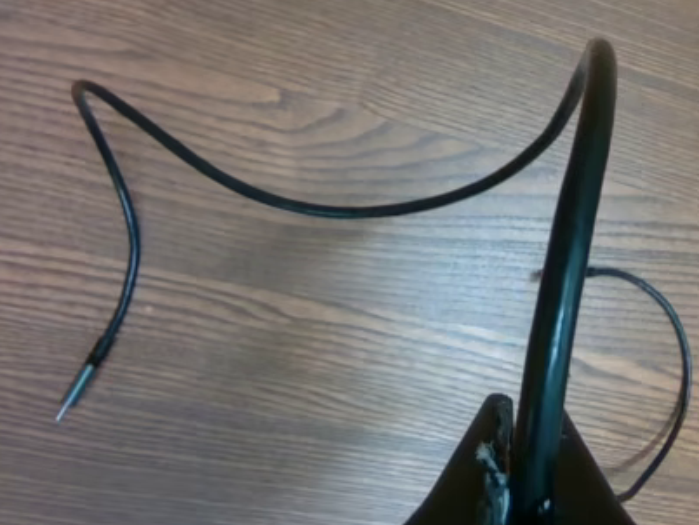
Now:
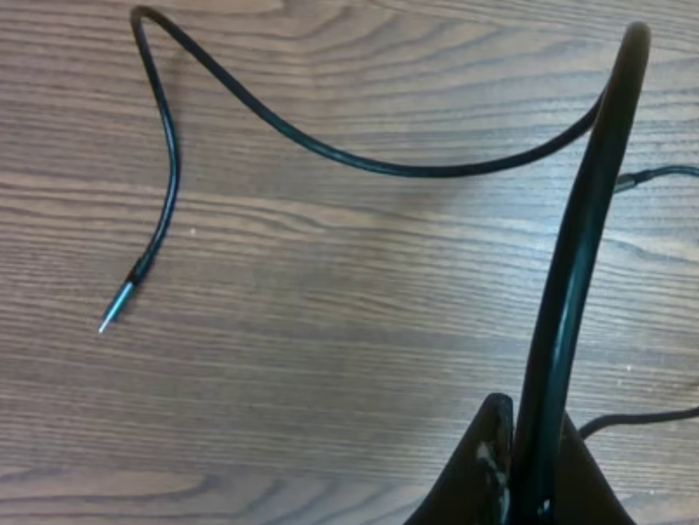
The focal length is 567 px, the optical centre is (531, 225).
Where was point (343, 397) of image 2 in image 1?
[280, 494]
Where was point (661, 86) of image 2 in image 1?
[618, 216]
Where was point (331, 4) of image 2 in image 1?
[326, 104]
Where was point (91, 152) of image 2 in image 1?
[52, 216]
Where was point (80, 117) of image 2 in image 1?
[48, 179]
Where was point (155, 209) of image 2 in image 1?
[112, 282]
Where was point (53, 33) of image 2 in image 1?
[35, 93]
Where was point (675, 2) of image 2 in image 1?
[635, 145]
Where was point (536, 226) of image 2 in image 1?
[494, 335]
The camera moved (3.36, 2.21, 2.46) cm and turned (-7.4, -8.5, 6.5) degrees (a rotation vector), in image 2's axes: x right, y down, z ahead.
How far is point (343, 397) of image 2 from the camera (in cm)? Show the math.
Same point in image 1: (280, 494)
Lens distortion: small
Without the rotation = (280, 494) rotated by (7.4, 8.5, -6.5) degrees = (409, 418)
Disparity in x = 409 - 343 = 66 px
Pixels from centre = 409 - 531 = -122 px
Depth = (focal length · move right - pixels from centre · move ahead) / disparity = (567 · 3.36 - (-122) · 2.46) / 66 = (1905.12 - (-300.12)) / 66 = 2205.24 / 66 = 33.4 cm
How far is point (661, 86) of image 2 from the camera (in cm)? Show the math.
Same point in image 1: (618, 216)
Lens distortion: small
Without the rotation = (618, 216) rotated by (7.4, 8.5, -6.5) degrees = (702, 125)
Disparity in x = 702 - 661 = 41 px
Pixels from centre = 702 - 531 = 171 px
Depth = (focal length · move right - pixels from centre · move ahead) / disparity = (567 · 3.36 - 171 · 2.46) / 41 = (1905.12 - 420.66) / 41 = 1484.46 / 41 = 36.2 cm
